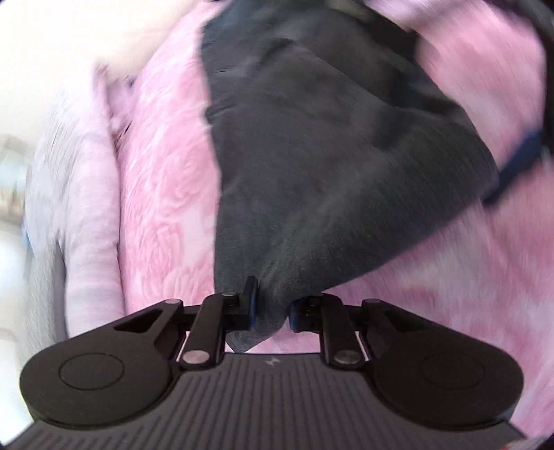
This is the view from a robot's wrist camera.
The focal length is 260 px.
Compared with the point at (x=135, y=193), is the point at (x=458, y=378) closer to the camera? Answer in JSON.
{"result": true}
Given the point at (x=408, y=407) and the point at (x=400, y=23), return the one farther from the camera. Answer in JSON.
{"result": "point at (x=400, y=23)"}
Q: distance between the point at (x=400, y=23) and the point at (x=89, y=127)? Use cm. Answer in JSON.
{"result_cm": 71}
Compute the depth difference, the point at (x=89, y=127) minus the point at (x=392, y=356). Use cm. Answer in JSON.
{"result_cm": 46}
